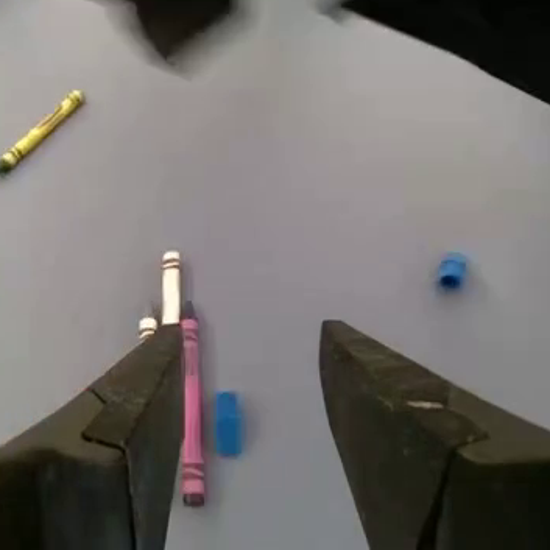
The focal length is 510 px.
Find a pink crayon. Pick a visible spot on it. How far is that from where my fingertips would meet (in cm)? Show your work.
Where the fingertips would meet: pixel (250, 353), depth: about 10.9 cm
Pink crayon: pixel (192, 474), depth: about 19.5 cm
Forward = object depth - fingertip depth = 19.5 - 10.9 = 8.6 cm
Right of the fingertips: about -1.4 cm
Down from the fingertips: about 6.1 cm
Straight-line distance = sqrt(forward^2 + right^2 + down^2) = sqrt(8.6^2 + (-1.4)^2 + 6.1^2) = 10.6 cm
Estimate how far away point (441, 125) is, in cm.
30.3
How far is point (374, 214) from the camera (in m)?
0.269
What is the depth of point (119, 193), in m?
0.307
